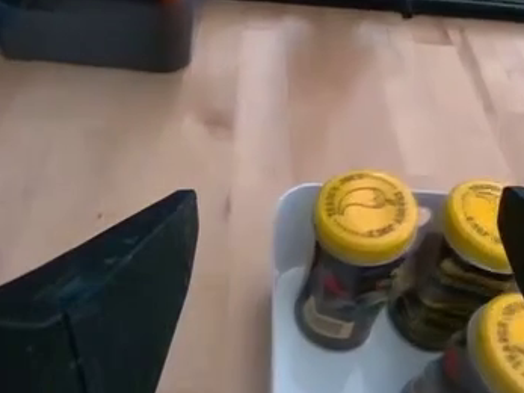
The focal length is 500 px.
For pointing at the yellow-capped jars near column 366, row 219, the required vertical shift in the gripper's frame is down.
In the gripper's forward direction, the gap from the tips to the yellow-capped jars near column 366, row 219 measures 103 millimetres.
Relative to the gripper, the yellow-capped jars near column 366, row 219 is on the right.
